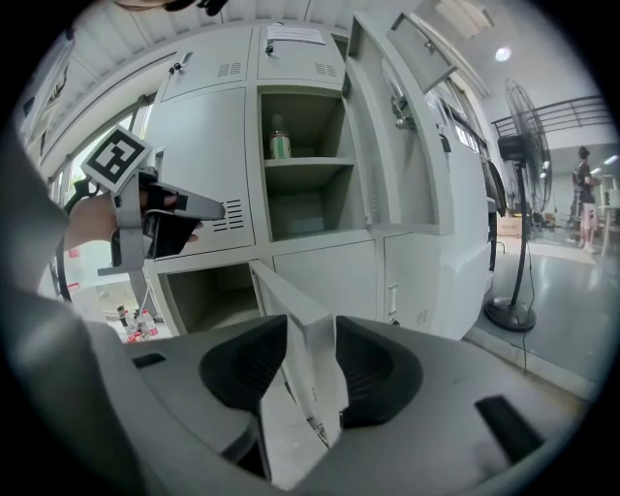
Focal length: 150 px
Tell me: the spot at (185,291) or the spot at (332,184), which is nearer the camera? the spot at (185,291)
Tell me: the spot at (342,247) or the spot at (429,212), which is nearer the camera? the spot at (429,212)
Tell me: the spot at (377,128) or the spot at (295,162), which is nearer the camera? the spot at (377,128)
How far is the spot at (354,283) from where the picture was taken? approximately 36.0 cm
